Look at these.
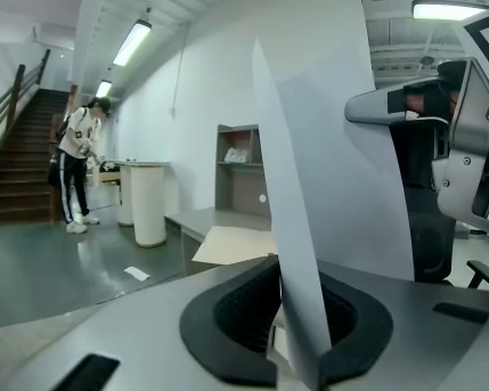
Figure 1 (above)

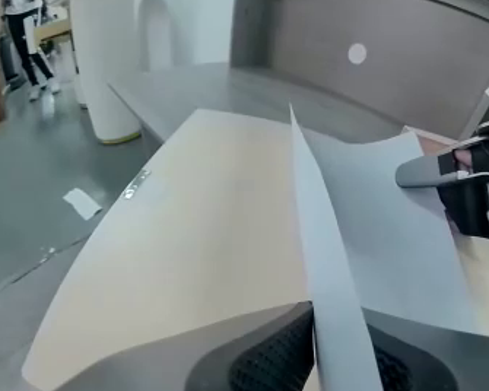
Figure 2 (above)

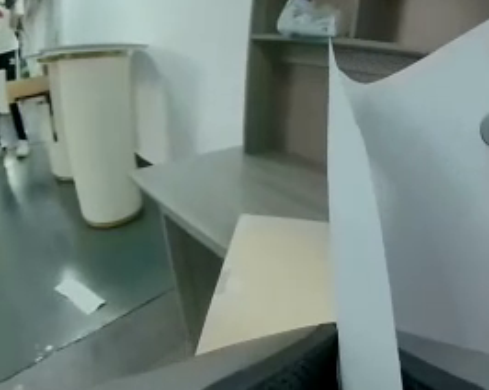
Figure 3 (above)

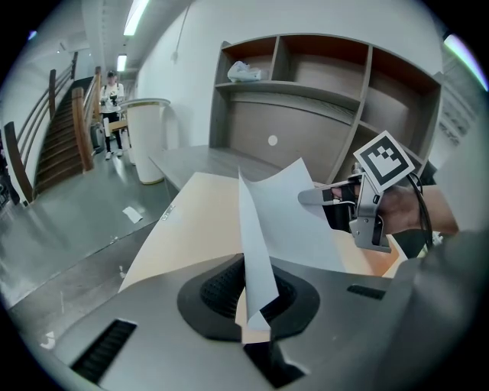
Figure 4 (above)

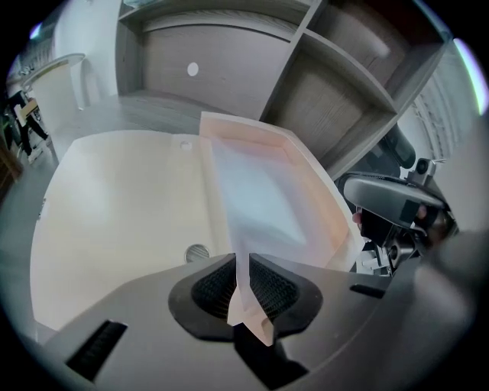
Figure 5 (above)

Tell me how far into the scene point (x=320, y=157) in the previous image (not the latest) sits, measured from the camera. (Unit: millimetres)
424 mm.
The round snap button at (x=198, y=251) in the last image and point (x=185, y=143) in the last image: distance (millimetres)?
197 mm.
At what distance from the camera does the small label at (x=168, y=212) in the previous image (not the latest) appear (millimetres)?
183 mm.
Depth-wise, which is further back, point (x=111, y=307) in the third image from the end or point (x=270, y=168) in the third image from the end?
Point (x=111, y=307) in the third image from the end.
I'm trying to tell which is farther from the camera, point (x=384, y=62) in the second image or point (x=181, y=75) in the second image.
Point (x=181, y=75) in the second image.
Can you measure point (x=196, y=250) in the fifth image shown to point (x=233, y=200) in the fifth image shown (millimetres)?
84 mm.
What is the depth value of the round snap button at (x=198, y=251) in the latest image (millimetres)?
119 mm.
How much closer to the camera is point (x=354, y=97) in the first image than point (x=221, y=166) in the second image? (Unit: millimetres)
105 mm.
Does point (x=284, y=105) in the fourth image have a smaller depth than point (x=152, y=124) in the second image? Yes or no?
No.
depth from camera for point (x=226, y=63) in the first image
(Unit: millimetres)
1260 mm.
